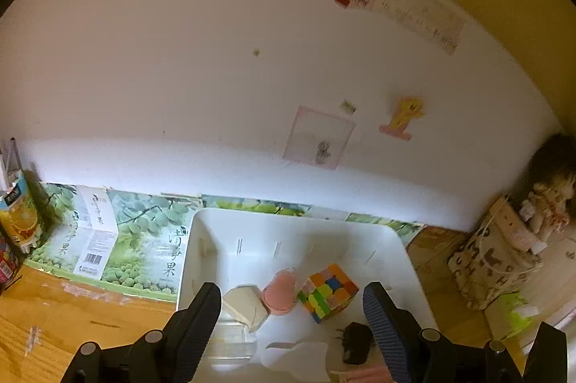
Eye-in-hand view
Between the patterned bag and the colourful puzzle cube, the more distant from the lens is the patterned bag.
The pink oval case measures 4.6 centimetres across.
The cream box seen at x=245, y=307 lies at a distance from the black plug seen at x=355, y=343 of about 15.4 centimetres.
Seen from the camera, of the white scoop and the pink oval case the further one is the pink oval case.
